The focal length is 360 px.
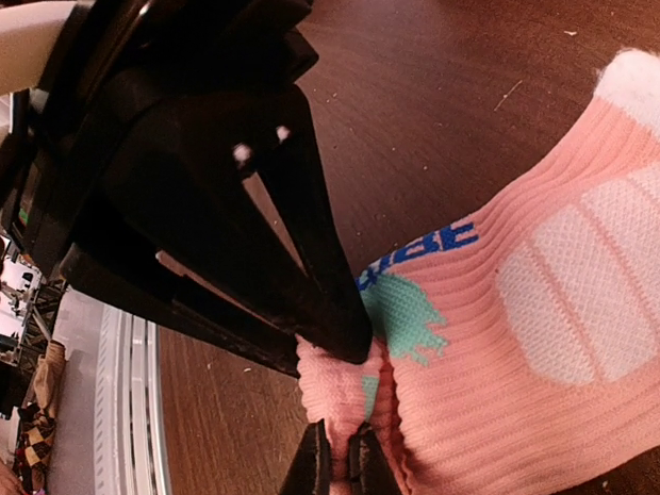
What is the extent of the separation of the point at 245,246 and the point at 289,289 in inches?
0.60

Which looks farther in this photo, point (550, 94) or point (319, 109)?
point (319, 109)

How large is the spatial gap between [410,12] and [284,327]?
0.709 ft

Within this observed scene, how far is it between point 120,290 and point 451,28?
19.0 cm

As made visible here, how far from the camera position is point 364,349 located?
95 millimetres

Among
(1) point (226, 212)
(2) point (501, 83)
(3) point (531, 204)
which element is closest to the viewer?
(1) point (226, 212)

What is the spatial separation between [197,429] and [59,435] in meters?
0.37

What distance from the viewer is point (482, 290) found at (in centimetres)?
8.9

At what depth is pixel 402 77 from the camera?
169 millimetres

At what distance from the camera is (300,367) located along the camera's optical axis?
0.10m

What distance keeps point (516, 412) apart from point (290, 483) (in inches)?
2.05

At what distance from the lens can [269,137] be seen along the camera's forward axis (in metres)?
0.09

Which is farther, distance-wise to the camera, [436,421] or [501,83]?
[501,83]

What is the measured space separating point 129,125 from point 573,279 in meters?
0.09

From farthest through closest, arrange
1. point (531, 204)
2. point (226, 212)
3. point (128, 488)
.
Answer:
point (128, 488), point (531, 204), point (226, 212)

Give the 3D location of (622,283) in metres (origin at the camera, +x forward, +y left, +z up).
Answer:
(0.058, -0.061, -0.008)

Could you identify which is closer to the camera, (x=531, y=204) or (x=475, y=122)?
(x=531, y=204)

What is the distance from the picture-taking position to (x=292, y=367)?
0.317 ft

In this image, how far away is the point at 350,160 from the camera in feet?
0.54

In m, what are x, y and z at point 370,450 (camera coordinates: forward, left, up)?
(0.074, -0.009, -0.047)

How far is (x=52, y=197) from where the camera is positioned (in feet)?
0.20

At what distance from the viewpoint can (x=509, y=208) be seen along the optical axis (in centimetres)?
9.2

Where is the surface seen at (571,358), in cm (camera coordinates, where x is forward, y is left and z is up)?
(6.3, -5.1, -2.4)
